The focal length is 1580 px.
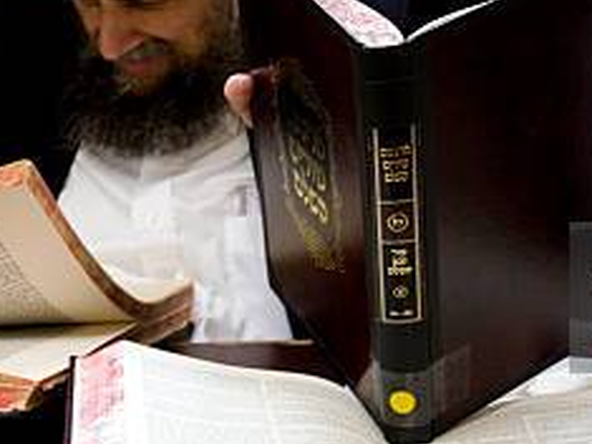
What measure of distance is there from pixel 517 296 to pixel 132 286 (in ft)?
1.18

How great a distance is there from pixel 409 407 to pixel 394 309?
78 millimetres

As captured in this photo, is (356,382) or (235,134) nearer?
(356,382)

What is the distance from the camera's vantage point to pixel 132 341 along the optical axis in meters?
1.37

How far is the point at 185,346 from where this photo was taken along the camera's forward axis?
1424 millimetres

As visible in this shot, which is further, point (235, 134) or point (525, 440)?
point (235, 134)

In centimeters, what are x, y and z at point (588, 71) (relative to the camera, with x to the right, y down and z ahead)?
(24, -12, 128)

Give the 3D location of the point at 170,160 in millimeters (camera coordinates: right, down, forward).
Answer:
(-156, -77, 1985)

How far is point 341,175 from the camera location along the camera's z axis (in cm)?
122

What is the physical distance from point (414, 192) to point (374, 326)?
116 millimetres

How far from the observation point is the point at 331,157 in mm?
1244

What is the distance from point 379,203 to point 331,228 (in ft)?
0.46

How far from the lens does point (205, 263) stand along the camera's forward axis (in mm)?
1835

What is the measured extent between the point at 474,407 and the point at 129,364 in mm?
271

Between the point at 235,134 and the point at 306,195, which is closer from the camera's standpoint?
the point at 306,195

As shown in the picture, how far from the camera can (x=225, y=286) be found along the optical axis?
1.79 metres

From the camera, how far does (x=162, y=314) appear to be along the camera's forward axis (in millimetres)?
1428

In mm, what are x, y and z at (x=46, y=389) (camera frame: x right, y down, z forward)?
(-191, 128, 1251)

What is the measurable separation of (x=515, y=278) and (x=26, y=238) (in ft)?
1.30

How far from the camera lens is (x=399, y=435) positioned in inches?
47.7

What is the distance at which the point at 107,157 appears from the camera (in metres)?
2.00
